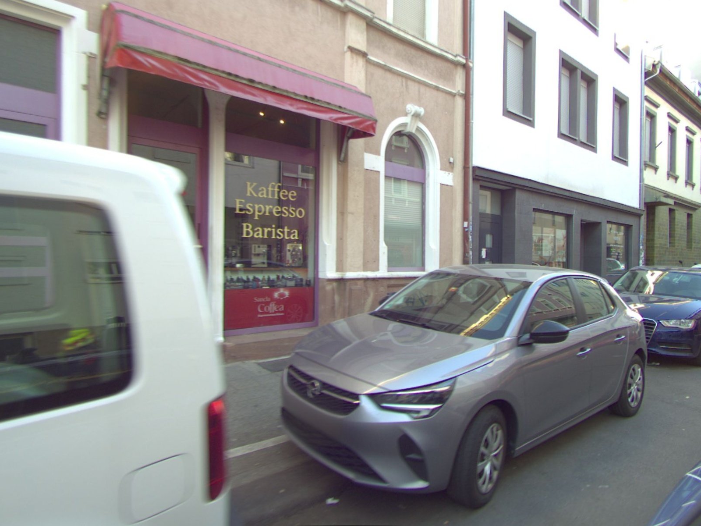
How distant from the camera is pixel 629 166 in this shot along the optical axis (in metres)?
14.4

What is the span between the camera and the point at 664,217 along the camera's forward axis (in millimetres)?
16797

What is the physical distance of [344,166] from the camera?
675 cm

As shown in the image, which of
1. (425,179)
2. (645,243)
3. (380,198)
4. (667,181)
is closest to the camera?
(380,198)

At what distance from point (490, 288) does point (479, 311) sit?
3.68ft

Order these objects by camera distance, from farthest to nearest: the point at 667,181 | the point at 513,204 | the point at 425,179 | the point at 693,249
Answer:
the point at 693,249, the point at 667,181, the point at 513,204, the point at 425,179

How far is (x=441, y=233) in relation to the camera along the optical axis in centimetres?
834

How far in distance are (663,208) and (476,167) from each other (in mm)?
12542

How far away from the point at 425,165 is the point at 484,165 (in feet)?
4.66

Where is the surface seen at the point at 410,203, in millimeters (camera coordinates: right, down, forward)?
(1131, -1076, 8100)

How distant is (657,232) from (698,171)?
6.40 m

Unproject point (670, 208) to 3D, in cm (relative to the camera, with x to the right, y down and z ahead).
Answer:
(1285, -210, 1740)

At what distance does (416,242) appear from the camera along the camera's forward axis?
826cm

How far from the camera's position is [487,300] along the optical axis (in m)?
4.01

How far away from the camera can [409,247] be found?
26.5 ft

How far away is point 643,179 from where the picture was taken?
50.2 ft

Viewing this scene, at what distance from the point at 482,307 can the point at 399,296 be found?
1.03 m

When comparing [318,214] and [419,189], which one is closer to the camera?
[318,214]

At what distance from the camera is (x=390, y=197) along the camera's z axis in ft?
25.4

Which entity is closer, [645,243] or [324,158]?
[324,158]

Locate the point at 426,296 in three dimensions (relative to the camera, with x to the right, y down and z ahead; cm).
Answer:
(67, 28, 380)

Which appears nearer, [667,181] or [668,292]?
[668,292]

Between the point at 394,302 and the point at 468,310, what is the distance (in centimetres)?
108
